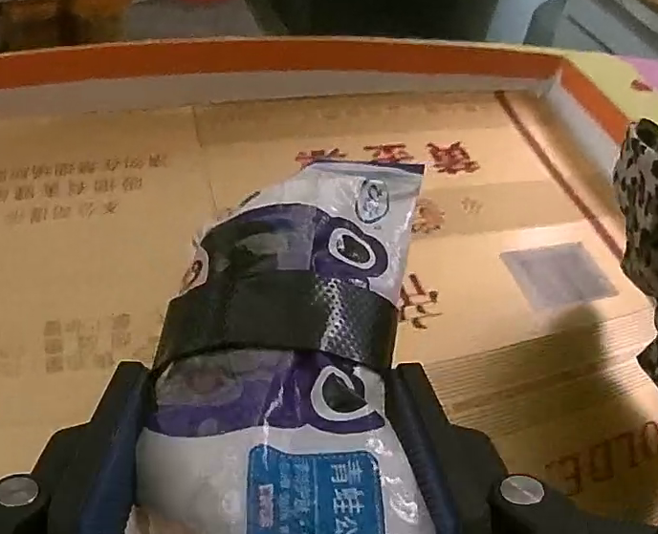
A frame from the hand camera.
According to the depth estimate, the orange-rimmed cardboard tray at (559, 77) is 273 mm from the camera.
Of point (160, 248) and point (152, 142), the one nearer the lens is point (160, 248).
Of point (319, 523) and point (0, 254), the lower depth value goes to point (319, 523).
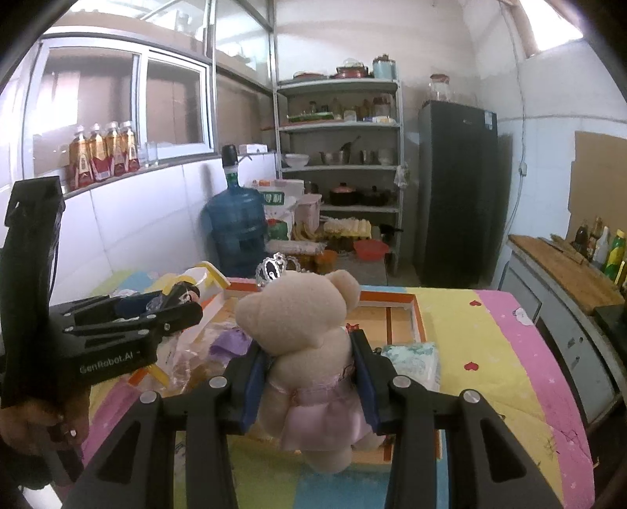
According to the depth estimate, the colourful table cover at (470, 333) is 266 mm from the camera.
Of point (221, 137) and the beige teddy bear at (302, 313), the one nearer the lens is the beige teddy bear at (302, 313).
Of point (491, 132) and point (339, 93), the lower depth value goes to point (491, 132).
